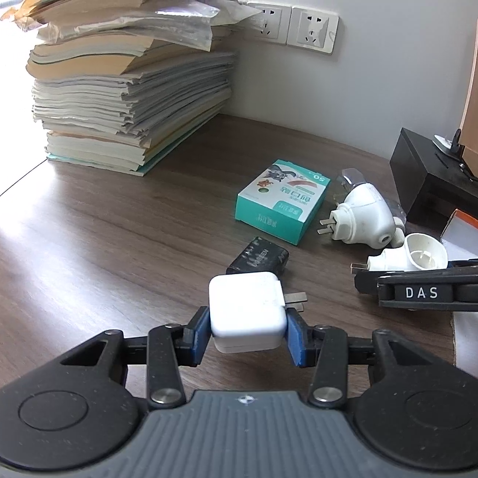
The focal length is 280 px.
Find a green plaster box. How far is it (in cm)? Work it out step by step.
Location: (281, 203)
Edges: (249, 184), (316, 213)
Size in the image = sqrt((316 - 249)^2 + (213 - 184)^2) = 73 px
Physical size: about 7.4 cm
Distance from the camera = focal length * physical size / size in the image = 280 * 7.4 / 73 = 28.4 cm
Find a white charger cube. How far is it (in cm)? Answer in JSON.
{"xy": [246, 304], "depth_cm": 14.2}
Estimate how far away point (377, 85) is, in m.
0.392
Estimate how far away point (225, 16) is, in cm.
26.5
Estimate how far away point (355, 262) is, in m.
0.261
